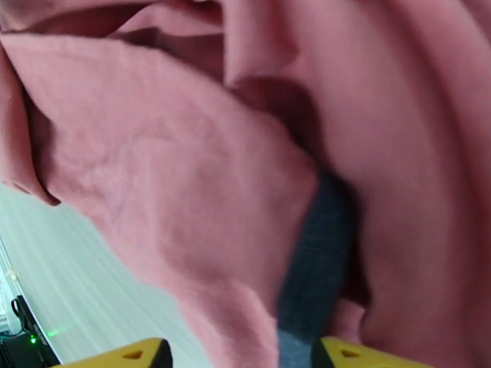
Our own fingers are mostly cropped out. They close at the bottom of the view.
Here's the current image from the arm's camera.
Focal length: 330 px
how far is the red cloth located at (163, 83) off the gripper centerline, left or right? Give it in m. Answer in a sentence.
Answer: The left-right offset of the red cloth located at (163, 83) with respect to the end effector is 0.033 m left.
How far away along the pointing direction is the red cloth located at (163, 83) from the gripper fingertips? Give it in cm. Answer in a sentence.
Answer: The red cloth located at (163, 83) lies ahead of the gripper tips, along the gripper axis, by 6.2 cm.
